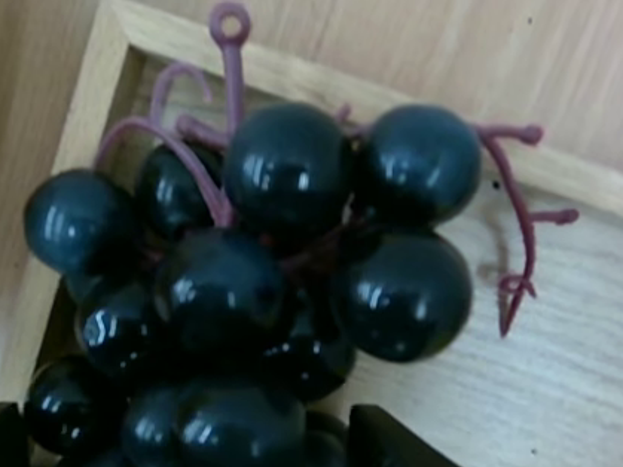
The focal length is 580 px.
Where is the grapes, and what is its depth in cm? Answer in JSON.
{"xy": [249, 324], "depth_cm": 8.6}
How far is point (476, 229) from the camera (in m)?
0.129
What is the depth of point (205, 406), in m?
0.081
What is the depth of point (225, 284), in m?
0.084
